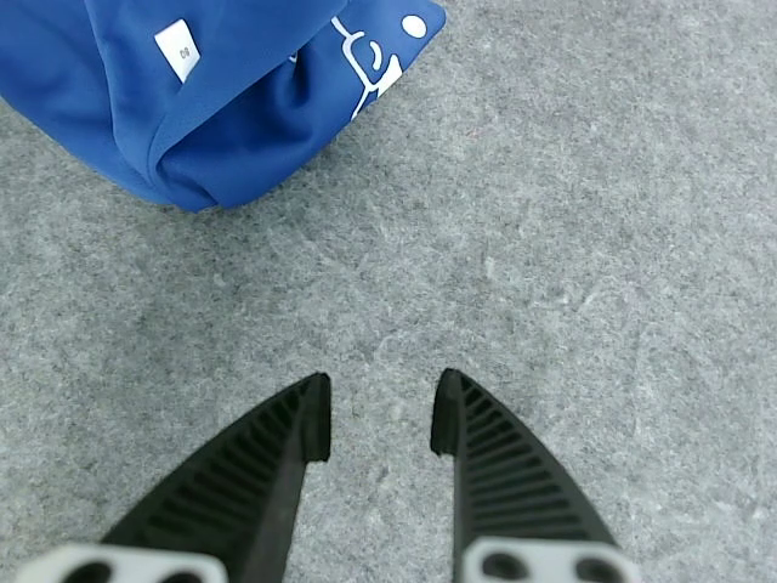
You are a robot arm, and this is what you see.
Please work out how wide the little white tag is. 0.4 in wide.
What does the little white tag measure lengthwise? Approximately 0.6 in.
